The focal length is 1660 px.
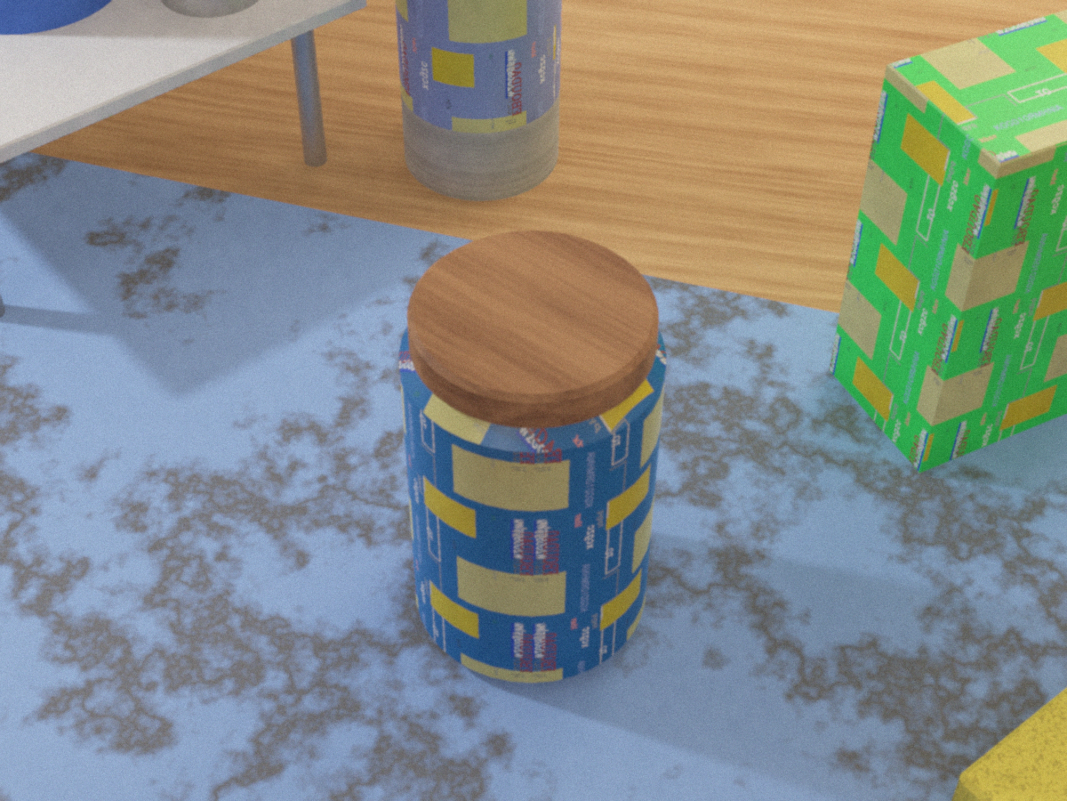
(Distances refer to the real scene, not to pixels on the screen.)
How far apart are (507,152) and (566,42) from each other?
0.453 ft

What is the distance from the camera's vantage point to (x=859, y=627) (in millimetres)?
621

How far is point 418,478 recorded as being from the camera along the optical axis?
0.549 m

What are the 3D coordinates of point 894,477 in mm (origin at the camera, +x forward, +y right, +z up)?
(673, 147, -31)

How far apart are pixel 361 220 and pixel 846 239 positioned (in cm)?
22.8

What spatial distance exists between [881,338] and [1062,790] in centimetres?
20.1

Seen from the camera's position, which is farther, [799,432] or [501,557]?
[799,432]

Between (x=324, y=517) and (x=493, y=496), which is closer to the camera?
(x=493, y=496)

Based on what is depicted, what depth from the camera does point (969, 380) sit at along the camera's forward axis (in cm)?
64.4

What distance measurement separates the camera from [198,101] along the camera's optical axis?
0.849 metres

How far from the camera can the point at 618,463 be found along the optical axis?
20.69 inches

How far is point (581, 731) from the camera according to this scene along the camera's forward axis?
23.16 inches

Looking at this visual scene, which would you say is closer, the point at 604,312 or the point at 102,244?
the point at 604,312

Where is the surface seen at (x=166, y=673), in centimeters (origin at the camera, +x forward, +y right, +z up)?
(60.4, -13.4, -9.9)

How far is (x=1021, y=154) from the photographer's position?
565 millimetres

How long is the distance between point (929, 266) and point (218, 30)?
32.2cm

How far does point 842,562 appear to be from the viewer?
642 mm
